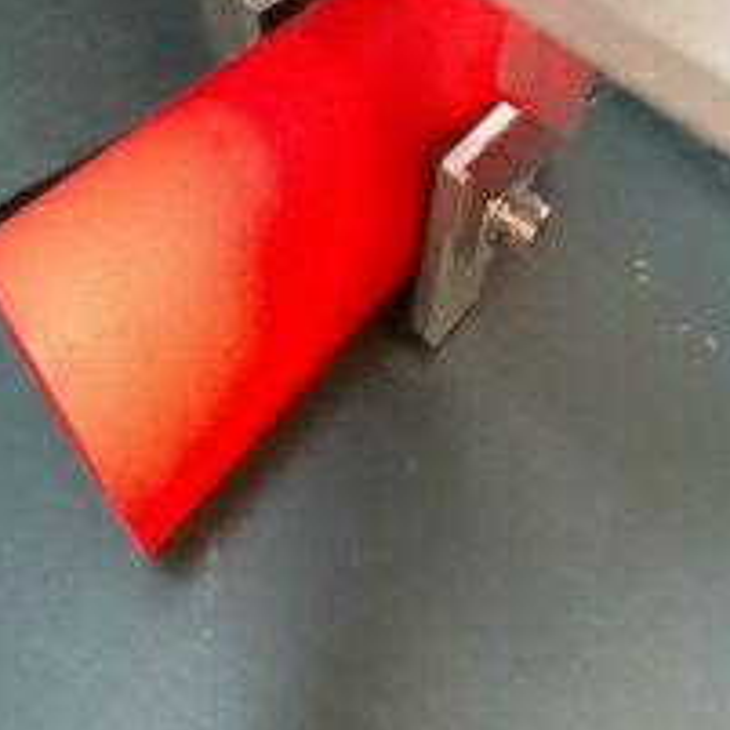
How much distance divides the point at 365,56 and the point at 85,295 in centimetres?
6.7

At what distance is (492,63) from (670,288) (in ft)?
0.220

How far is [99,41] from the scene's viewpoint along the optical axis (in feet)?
0.476

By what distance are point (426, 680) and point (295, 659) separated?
2.5cm

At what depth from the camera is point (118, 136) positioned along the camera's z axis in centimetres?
15.1

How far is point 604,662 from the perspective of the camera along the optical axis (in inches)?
4.47

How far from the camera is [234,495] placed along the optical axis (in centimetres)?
12.0

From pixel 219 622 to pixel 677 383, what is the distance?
114mm

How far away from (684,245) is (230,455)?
13.3cm

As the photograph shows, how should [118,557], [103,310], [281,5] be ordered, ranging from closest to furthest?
[103,310] → [118,557] → [281,5]

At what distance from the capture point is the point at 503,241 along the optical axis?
0.120m

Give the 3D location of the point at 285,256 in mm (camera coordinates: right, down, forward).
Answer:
(-15, -15, 106)

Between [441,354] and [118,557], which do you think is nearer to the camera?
[118,557]

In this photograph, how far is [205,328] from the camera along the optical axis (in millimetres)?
98

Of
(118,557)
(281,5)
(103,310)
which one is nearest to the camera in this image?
(103,310)

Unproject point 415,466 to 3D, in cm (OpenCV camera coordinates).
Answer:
(1.1, 1.7, 12.7)

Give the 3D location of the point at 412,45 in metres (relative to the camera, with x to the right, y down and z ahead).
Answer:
(0.010, -0.052, 0.122)

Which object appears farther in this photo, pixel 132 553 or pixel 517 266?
pixel 517 266

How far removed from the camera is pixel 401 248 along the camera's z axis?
0.127m

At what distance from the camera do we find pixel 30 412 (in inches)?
4.85

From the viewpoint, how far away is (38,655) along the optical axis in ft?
0.338

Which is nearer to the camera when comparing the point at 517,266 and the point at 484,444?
the point at 484,444

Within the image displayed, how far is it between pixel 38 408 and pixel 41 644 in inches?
1.57
